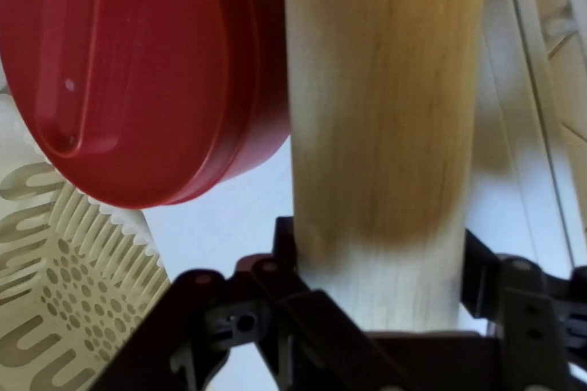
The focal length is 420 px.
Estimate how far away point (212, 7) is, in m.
0.126
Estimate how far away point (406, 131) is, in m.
0.109
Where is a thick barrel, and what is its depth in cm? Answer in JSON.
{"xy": [379, 123], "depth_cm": 10.9}
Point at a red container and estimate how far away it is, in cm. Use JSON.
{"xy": [140, 95], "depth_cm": 15.1}
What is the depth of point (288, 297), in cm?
10.1
